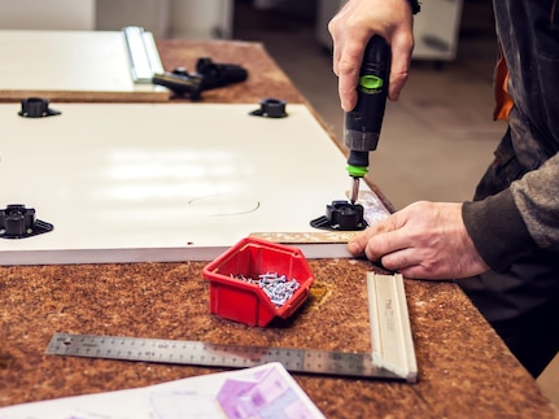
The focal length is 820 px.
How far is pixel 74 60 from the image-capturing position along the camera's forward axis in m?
1.84

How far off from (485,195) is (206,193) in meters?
0.54

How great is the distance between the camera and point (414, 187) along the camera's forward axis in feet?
11.4

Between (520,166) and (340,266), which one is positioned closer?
(340,266)

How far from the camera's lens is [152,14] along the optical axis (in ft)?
13.8

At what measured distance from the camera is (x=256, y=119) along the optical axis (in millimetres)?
1552

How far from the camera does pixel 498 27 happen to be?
127 cm

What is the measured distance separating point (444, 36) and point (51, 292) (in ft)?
14.7

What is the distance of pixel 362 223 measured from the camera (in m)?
1.14

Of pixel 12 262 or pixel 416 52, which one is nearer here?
pixel 12 262

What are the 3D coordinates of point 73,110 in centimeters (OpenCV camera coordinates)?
(-39, -19, 154)

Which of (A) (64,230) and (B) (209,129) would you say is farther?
(B) (209,129)

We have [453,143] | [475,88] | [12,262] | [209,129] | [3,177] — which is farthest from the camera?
[475,88]

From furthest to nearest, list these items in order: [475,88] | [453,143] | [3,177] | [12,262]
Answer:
[475,88] → [453,143] → [3,177] → [12,262]

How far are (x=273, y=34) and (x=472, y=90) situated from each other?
1652 millimetres

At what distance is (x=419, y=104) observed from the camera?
180 inches

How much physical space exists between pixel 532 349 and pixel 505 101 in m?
0.43

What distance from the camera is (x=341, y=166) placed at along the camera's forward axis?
1340 mm

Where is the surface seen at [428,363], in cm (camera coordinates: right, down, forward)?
(15, 16, 86)

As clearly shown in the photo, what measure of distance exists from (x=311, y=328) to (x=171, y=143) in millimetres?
590

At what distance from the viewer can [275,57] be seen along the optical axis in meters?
5.29

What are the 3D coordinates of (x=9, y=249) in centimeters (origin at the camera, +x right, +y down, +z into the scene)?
(-33, 5, 99)

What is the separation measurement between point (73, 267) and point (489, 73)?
182 inches
